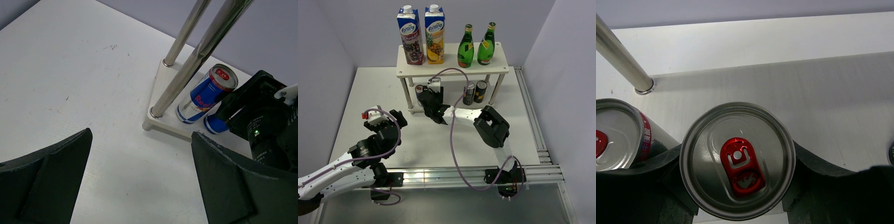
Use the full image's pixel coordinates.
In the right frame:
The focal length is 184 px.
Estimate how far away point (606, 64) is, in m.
0.37
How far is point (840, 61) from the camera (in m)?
0.27
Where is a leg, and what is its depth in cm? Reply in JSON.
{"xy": [624, 59], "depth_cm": 20.8}
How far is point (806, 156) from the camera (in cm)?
9.0
